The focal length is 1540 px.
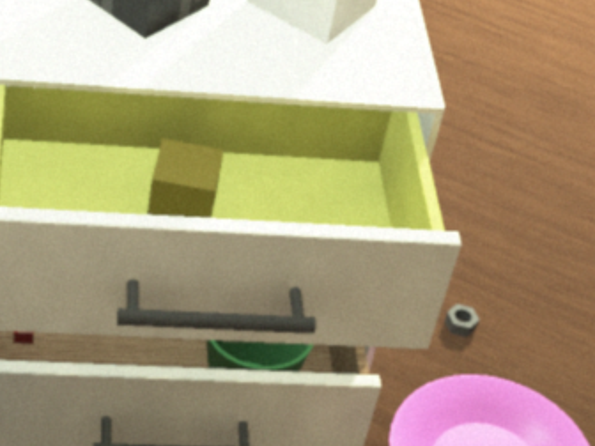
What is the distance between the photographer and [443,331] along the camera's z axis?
1417 millimetres

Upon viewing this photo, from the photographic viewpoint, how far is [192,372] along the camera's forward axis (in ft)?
3.90

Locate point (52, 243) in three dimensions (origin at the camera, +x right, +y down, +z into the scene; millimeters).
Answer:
(-155, 13, 975)

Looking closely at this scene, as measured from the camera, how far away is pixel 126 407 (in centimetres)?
120.1

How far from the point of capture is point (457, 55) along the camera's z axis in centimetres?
173.0

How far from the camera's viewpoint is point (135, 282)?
1.00 m

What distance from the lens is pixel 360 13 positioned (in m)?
1.15

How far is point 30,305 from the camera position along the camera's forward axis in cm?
101.3

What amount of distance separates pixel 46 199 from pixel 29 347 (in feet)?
0.76

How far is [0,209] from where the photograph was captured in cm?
96.3

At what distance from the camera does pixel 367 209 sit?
117.0 centimetres

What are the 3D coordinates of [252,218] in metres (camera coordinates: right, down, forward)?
(-0.033, -0.003, 1.143)

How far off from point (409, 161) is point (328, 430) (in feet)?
0.83

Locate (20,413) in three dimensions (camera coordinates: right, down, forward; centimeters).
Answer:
(-21.4, 14.7, 119.4)
